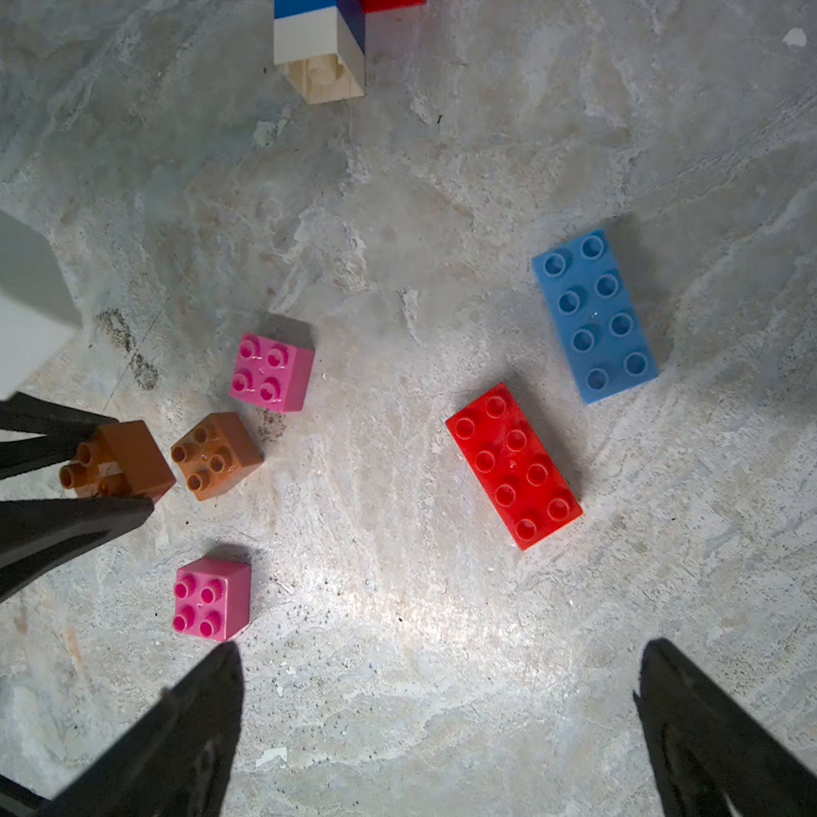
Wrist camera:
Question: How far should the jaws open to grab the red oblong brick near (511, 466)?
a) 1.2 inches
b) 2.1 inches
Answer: a)

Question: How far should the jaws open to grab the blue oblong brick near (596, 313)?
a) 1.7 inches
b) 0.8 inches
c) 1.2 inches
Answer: c)

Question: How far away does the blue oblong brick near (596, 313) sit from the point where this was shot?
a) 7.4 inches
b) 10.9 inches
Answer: a)

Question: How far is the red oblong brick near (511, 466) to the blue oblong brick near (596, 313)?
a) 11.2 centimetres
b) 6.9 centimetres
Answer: b)

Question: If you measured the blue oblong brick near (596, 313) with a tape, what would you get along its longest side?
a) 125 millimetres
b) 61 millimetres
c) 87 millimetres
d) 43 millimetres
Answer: b)

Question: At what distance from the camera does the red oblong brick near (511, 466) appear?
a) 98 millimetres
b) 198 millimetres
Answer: b)

